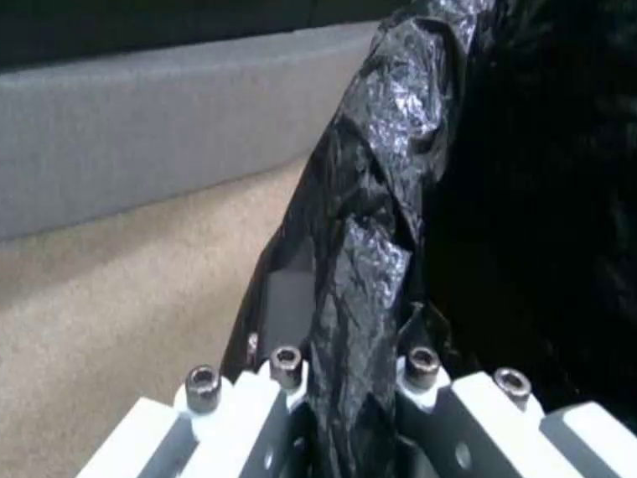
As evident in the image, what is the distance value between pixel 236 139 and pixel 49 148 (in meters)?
0.25

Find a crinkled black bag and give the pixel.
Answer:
(388, 169)

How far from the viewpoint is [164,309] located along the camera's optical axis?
0.49m

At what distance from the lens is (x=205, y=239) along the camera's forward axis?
57.5 centimetres

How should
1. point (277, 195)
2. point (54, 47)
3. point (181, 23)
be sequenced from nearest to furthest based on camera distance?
1. point (54, 47)
2. point (181, 23)
3. point (277, 195)

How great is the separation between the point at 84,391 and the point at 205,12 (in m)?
0.33

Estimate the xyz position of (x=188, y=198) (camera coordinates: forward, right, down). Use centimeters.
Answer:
(59.9, -19.5, -4.5)

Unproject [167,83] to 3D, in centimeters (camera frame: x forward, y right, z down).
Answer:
(44.9, -16.9, -13.0)

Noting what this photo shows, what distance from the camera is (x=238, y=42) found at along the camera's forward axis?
525 mm

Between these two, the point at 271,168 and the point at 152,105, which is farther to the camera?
the point at 271,168

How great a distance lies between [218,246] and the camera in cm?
57.6

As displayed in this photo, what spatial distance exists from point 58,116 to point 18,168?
0.06 m

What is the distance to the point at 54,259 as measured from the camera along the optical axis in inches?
18.19

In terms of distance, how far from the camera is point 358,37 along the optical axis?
735 mm

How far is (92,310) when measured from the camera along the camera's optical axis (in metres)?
0.45

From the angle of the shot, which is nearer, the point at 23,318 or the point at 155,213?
the point at 23,318

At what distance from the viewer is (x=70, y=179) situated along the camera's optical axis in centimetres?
43.2

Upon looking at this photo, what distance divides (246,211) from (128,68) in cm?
26.5
